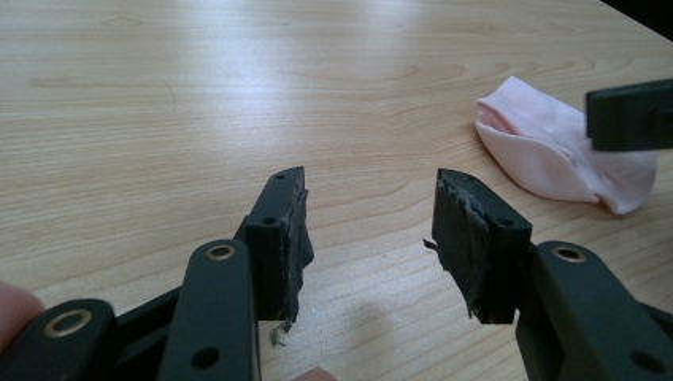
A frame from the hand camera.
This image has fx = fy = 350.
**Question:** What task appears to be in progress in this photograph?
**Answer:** The open gripper appears to be positioned for handling a piece of fabric on the table.

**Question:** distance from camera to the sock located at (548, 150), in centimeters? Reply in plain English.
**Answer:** The estimated depth of the sock located at (548, 150) from the camera is 17.0 cm.

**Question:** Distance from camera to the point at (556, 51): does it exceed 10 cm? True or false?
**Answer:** True

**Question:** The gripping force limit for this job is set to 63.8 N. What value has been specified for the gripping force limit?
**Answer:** 63.8 N

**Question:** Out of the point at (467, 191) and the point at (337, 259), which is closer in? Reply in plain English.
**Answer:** Of the point at (467, 191) and the point at (337, 259), the lower depth value goes to the point at (467, 191).

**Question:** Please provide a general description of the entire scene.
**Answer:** A black two-jawed gripper is held open above a light wood-grain surface. A crumpled, pale pink piece of fabric lies to the right, partly hidden behind a dark object at the edge of the view. Small areas of what looks like skin are visible at the lower left and the bottom edge.

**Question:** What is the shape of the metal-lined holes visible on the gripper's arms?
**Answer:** The metal-lined holes are round.

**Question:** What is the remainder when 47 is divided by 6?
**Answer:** The remainder is 5.

